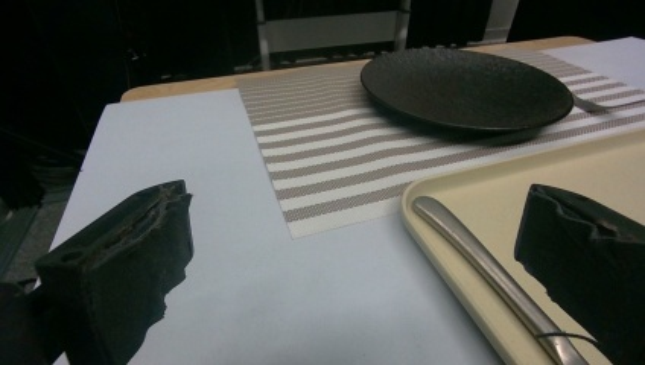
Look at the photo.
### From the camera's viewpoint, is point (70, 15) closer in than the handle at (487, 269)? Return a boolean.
false

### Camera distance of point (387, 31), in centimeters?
181.9 centimeters

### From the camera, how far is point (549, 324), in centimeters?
15.8 centimeters

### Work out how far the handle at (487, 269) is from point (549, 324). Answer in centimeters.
3.6 centimeters

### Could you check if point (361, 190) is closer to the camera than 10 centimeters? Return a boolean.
false

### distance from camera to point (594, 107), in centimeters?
34.7 centimeters

